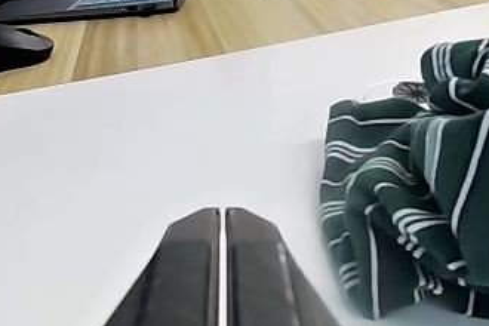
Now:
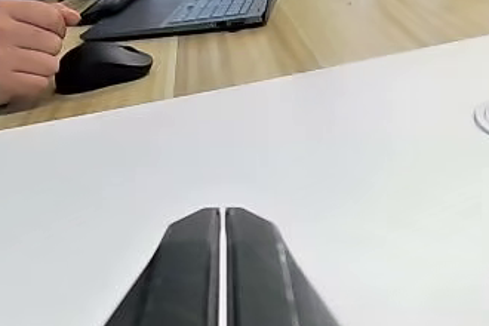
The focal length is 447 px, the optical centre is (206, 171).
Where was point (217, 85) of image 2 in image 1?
[119, 69]
